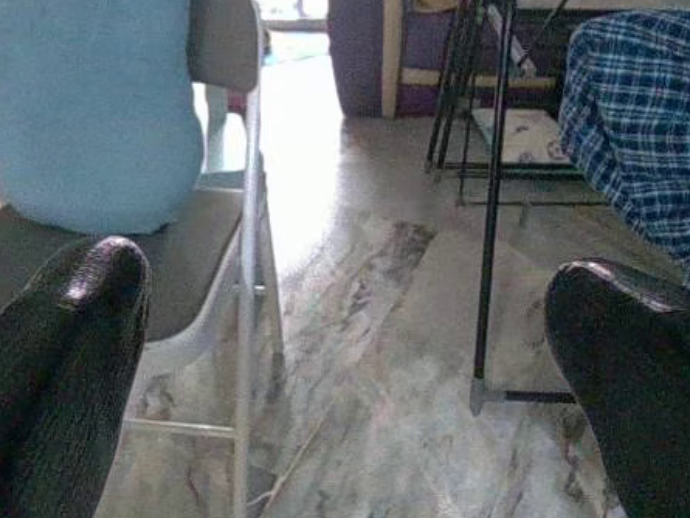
**How far off is the surface at (586, 106) from whoever took this picture?**
22.5 inches

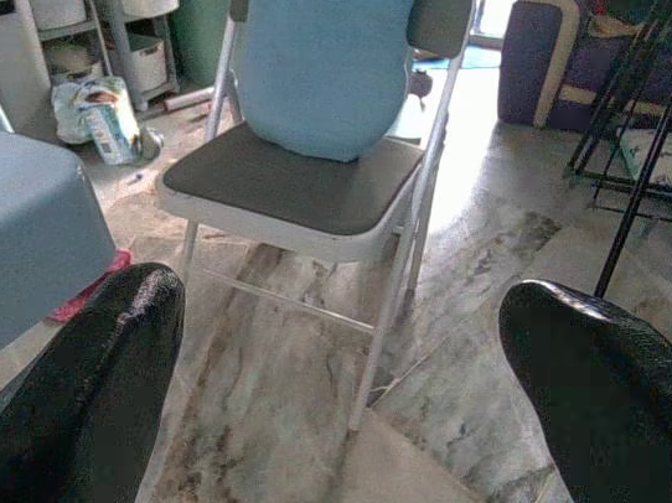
**How far off is the surface at (301, 493) from whoever took this picture?**
31.3 inches

